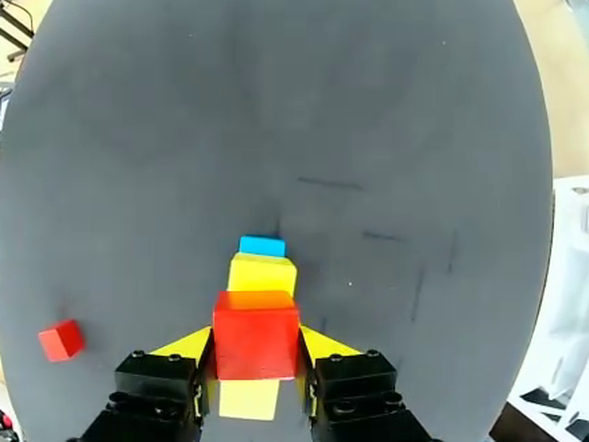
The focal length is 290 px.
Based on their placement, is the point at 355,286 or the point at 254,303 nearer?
the point at 254,303

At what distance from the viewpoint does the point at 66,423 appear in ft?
0.63

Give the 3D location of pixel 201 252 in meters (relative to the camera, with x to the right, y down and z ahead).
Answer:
(-0.072, 0.024, 0.211)

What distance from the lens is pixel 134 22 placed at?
202 millimetres

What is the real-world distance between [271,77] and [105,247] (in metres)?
0.20

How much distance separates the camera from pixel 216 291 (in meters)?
0.21

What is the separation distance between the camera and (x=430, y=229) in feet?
0.76

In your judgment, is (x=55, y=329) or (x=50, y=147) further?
(x=50, y=147)

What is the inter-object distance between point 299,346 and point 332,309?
131 mm

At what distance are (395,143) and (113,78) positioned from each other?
0.26 m

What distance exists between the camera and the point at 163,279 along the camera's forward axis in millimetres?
208

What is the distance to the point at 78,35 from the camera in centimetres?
19.4

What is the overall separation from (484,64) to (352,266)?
0.28 m

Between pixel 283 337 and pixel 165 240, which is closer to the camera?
pixel 283 337

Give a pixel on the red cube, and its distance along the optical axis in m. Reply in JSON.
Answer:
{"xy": [255, 336], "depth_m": 0.094}

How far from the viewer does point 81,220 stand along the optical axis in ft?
0.66

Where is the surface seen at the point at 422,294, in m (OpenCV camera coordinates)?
(0.115, 0.064, 0.231)

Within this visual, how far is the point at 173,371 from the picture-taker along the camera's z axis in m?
0.06
